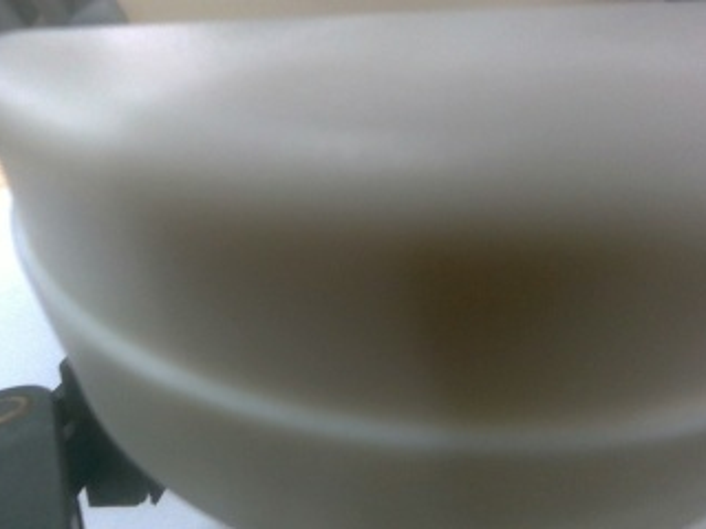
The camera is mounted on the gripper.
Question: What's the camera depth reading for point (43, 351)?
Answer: 6.3 inches

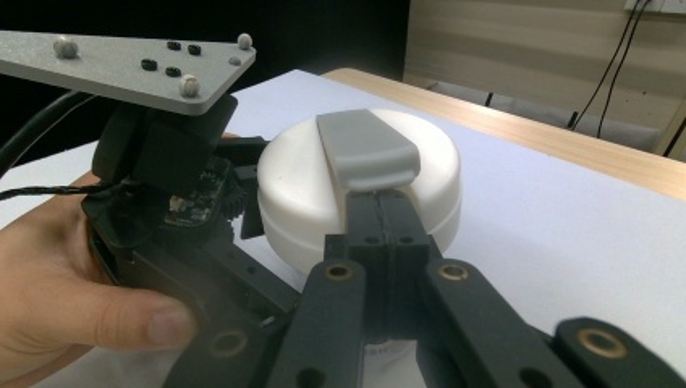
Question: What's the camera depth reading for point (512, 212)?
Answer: 10.5 inches

